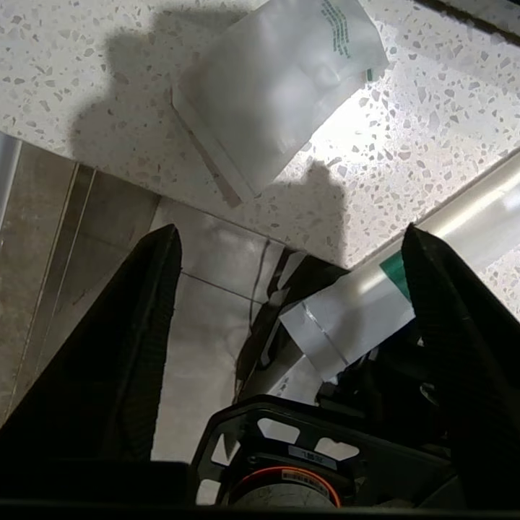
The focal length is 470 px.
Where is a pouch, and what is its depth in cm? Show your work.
Location: (276, 94)
Endpoints: (225, 32), (318, 128)
Size in the image = √((318 − 225)² + (128 − 32)²) = 134 px
Actual size ≈ 5.9 cm
Distance = focal length × actual size / size in the image = 470 × 5.9 / 134 = 20.7 cm
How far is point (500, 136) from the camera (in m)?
0.219
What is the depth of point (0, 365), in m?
0.553
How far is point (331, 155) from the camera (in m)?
0.223
